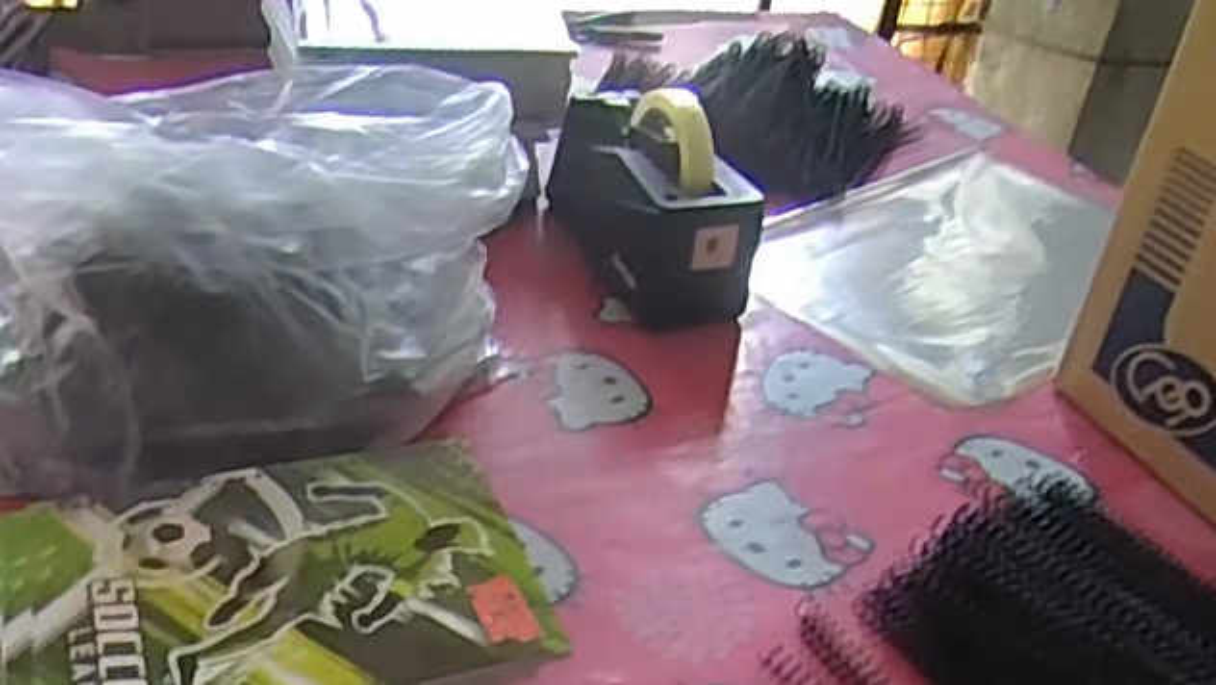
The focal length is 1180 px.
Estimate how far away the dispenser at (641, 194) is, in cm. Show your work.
Opposite edges: (657, 88), (657, 330)
Physical size ≈ 17.0 cm
Size in the image = 330 - 88 = 242 px
Distance = focal length × physical size / size in the image = 1180 × 17.0 / 242 = 82.9 cm
